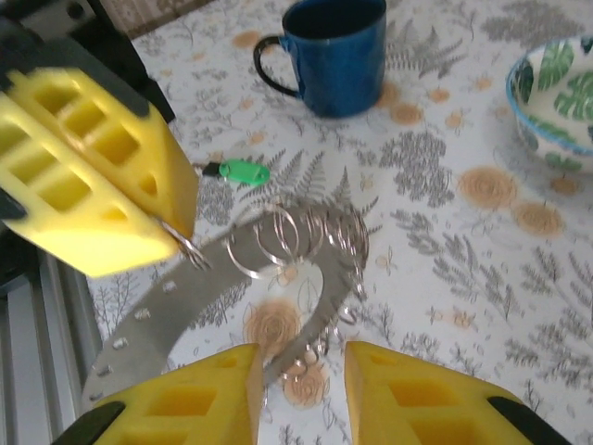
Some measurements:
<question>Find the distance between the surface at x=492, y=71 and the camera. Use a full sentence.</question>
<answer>The camera is separated from the surface at x=492, y=71 by 35.2 cm.</answer>
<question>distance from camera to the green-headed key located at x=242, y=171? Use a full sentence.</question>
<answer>Relative to the camera, the green-headed key located at x=242, y=171 sits at a depth of 33.1 cm.</answer>
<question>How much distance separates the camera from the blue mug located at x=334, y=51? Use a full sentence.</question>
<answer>The blue mug located at x=334, y=51 appears at a camera distance of 28.7 cm.</answer>
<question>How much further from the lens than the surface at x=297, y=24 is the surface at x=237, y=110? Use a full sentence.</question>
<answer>The depth of the surface at x=237, y=110 exceeds that of the surface at x=297, y=24 by 6.5 cm.</answer>
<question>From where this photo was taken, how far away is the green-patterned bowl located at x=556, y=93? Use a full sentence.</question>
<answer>Relative to the camera, the green-patterned bowl located at x=556, y=93 sits at a depth of 29.2 cm.</answer>
